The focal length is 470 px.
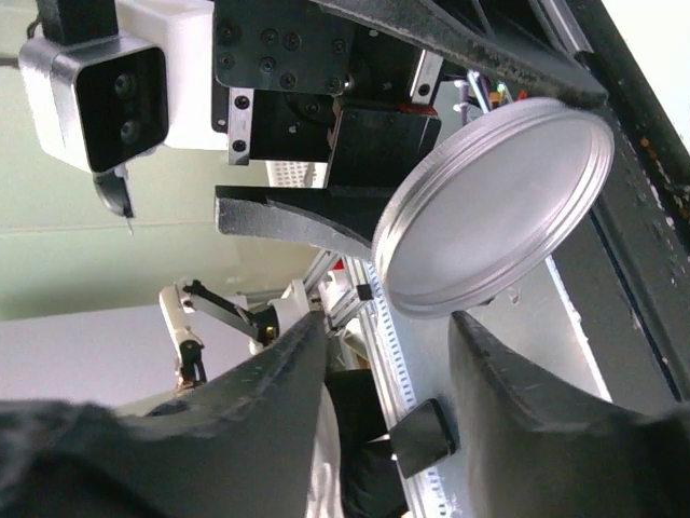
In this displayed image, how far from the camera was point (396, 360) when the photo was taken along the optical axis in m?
0.748

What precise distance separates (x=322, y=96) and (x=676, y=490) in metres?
0.197

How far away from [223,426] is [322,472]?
3.293 ft

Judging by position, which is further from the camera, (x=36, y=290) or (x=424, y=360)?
(x=36, y=290)

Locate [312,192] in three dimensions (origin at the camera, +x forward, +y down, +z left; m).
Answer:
(0.212, -0.030, 0.014)

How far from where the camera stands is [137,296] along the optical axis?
6.702 feet

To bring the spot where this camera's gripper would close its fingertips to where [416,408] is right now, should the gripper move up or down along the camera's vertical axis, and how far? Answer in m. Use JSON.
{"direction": "down", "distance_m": 0.202}

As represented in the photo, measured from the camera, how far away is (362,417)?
0.991 metres

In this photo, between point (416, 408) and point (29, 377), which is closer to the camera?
point (416, 408)

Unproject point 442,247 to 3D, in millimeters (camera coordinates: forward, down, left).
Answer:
(153, -4, -33)

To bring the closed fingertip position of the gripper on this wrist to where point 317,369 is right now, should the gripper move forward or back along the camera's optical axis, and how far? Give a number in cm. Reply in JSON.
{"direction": "back", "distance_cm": 2.1}

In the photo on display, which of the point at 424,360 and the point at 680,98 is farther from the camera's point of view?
the point at 424,360

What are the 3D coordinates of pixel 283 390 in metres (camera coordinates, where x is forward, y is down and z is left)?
(0.089, 0.025, 0.012)

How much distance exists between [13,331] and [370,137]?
82.15 inches

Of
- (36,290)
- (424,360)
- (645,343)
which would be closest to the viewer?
(645,343)

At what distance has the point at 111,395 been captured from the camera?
1.763m

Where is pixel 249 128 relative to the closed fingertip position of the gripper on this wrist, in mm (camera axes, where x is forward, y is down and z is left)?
(51, -73, 53)

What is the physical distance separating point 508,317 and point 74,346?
71.39 inches

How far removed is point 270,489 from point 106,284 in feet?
6.865

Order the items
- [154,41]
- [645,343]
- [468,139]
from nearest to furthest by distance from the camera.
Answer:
[468,139]
[154,41]
[645,343]

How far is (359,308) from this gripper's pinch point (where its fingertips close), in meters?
0.689

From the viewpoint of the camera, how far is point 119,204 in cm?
59.8

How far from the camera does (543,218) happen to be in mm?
163

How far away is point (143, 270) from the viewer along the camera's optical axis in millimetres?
1920

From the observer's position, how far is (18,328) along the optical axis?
1.855 meters

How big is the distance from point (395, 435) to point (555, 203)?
66.2 centimetres

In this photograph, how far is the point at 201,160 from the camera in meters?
1.531
